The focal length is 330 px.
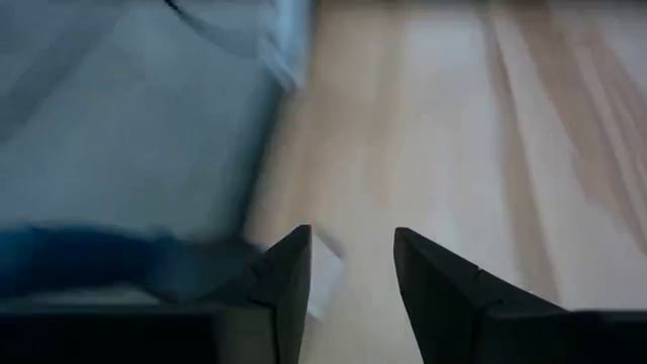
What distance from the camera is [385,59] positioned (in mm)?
229

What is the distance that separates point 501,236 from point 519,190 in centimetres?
2.9

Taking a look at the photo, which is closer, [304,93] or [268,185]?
[268,185]

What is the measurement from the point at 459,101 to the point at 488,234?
8.9 cm

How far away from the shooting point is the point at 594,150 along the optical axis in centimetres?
17.8

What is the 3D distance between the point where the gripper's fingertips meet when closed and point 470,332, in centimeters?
5.2

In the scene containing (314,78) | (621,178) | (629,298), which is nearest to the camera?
(629,298)

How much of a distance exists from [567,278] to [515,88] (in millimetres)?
121

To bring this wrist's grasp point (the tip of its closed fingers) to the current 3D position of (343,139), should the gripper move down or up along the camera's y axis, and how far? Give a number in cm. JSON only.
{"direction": "up", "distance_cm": 4.5}

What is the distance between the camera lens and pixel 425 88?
211 mm

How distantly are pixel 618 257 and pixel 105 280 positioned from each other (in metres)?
0.228

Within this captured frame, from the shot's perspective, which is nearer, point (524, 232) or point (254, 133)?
point (524, 232)

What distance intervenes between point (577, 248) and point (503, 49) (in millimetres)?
145

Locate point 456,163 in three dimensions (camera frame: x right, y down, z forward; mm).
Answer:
(73, -11, 180)

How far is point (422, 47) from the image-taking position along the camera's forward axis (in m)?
0.233

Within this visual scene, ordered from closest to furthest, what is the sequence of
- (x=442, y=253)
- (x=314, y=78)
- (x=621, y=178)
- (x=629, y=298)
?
(x=442, y=253) < (x=629, y=298) < (x=621, y=178) < (x=314, y=78)

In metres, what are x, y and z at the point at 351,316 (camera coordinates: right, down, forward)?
(0.012, 0.058, 0.142)

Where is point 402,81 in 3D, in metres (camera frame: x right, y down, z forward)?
(0.052, -0.067, 0.216)

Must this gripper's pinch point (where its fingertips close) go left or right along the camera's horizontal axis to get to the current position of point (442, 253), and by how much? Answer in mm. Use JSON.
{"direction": "right", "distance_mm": 20}

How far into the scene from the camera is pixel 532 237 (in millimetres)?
155

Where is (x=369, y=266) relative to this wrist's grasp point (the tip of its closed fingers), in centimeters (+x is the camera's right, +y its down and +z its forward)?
(1.1, 2.0, 4.4)

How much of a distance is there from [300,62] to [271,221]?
0.125 meters

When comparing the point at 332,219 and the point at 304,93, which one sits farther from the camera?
the point at 304,93

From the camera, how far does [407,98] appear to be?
8.17 inches

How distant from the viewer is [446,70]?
219 mm

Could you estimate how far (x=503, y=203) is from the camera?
165 millimetres

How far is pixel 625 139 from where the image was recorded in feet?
0.594
